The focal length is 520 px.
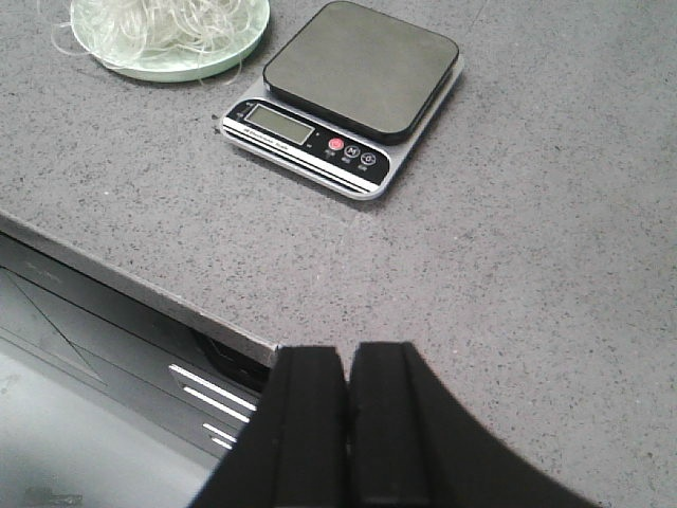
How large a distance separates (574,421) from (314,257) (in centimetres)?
19.8

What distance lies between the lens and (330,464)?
76mm

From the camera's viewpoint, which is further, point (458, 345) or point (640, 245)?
point (640, 245)

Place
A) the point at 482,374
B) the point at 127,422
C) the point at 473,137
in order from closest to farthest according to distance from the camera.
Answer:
1. the point at 482,374
2. the point at 473,137
3. the point at 127,422

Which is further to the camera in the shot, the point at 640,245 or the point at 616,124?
the point at 616,124

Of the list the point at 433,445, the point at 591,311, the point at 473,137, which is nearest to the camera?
the point at 433,445

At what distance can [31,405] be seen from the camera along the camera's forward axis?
1.122m

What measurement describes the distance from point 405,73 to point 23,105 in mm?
326

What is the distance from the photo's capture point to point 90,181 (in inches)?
15.96

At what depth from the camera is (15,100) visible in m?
0.450

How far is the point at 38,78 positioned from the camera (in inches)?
18.36

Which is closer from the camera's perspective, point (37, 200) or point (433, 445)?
point (433, 445)

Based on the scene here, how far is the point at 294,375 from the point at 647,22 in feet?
2.131

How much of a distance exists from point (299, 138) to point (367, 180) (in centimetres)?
6.7

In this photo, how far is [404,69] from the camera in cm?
44.8

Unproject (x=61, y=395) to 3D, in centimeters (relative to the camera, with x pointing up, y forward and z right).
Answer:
(-33.2, 113.8, -59.1)

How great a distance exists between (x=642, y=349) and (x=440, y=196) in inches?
6.94

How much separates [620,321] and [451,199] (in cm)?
14.7

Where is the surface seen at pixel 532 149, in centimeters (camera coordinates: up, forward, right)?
(8.0, 45.4, 17.1)

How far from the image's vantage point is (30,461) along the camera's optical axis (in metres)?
1.060

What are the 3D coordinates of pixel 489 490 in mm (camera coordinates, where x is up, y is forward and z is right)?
(-32, 67, 20)

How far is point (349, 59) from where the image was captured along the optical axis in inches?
17.73

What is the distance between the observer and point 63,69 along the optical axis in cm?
47.6
